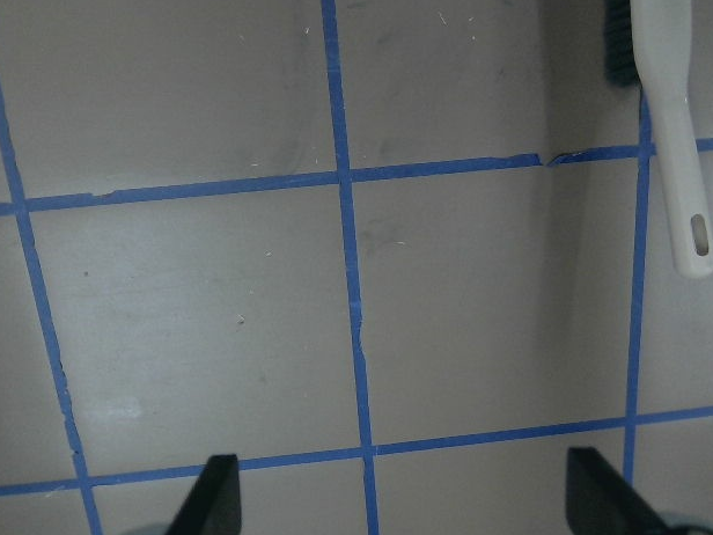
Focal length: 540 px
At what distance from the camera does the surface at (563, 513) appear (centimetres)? about 50.2 centimetres
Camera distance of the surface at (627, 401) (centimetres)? about 47.7 centimetres
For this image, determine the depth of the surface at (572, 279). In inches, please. about 17.5 inches
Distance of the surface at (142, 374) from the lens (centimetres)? about 44.1 centimetres
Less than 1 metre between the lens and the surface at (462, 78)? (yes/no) yes
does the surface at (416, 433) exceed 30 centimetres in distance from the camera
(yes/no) yes
